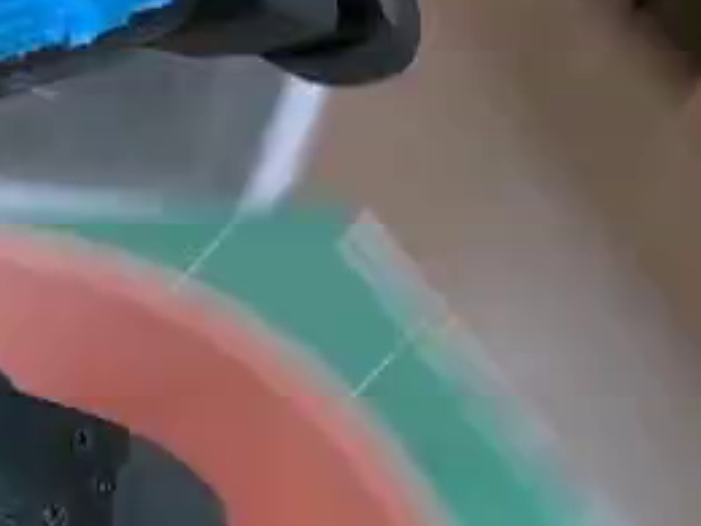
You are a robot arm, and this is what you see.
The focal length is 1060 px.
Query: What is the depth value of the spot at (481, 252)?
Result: It's about 200.1 centimeters away.
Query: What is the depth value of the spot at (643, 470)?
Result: It's about 167.1 centimeters away.
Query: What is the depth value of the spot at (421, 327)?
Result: It's about 46.0 centimeters away.
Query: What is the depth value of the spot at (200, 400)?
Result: It's about 23.6 centimeters away.
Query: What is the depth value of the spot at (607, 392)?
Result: It's about 179.5 centimeters away.
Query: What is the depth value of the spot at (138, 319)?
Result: It's about 23.8 centimeters away.
